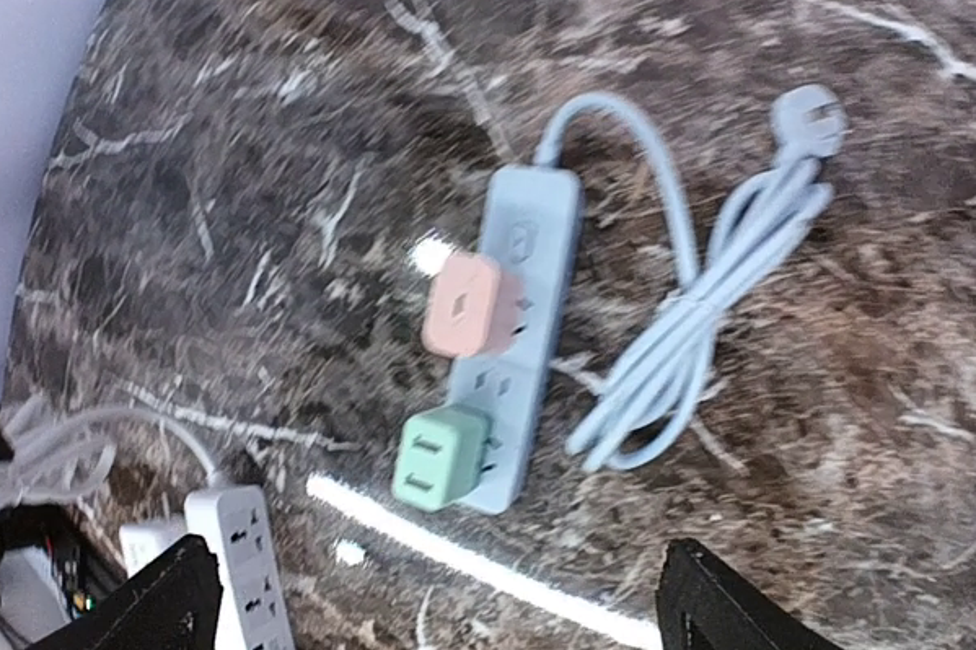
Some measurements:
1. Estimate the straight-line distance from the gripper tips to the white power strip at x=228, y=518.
27.8 cm in a straight line.
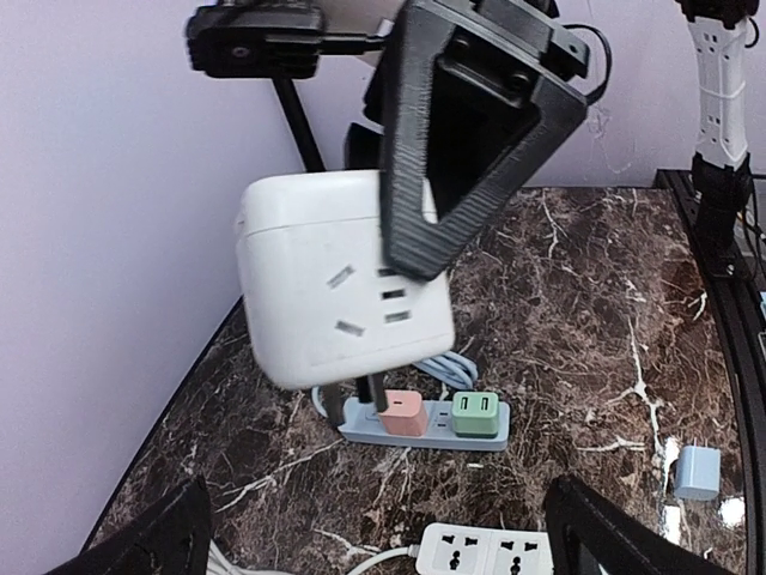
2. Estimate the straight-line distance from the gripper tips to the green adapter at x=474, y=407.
26.1 cm in a straight line.
